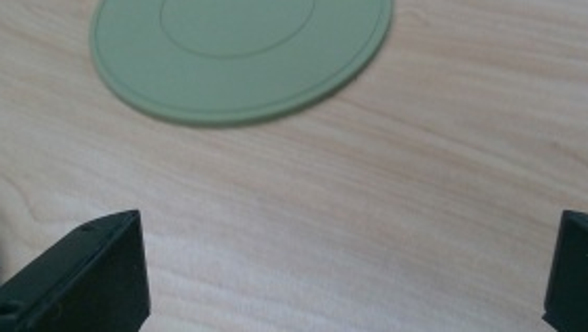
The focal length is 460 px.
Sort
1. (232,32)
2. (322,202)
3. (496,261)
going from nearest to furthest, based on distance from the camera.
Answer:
(496,261)
(322,202)
(232,32)

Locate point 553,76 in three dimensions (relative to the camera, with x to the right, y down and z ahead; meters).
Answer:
(0.118, -0.041, 0.207)

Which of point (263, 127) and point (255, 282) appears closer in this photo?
point (255, 282)

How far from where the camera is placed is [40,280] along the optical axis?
65mm

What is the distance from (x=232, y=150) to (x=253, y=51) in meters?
0.060

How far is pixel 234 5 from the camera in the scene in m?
0.257

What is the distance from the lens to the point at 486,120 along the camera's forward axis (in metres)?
0.197

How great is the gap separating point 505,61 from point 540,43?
0.072 ft

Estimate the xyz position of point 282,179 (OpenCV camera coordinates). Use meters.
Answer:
(-0.005, 0.006, 0.191)

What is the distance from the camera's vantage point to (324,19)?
241mm

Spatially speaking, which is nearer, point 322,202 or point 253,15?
point 322,202

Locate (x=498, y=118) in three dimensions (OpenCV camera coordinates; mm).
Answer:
(89, -20, 197)

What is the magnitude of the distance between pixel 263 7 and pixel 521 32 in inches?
5.20

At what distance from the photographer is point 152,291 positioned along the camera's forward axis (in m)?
0.171

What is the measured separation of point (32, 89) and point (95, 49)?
0.037m

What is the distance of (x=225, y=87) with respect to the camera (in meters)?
0.222

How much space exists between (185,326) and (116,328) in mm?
91

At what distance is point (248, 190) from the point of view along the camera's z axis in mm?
190

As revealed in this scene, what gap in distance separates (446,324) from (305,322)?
0.049 m

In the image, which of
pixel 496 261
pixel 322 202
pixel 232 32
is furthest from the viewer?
pixel 232 32

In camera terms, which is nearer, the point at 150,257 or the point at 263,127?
the point at 150,257

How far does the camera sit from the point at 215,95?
0.717ft

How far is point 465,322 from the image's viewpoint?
0.498ft
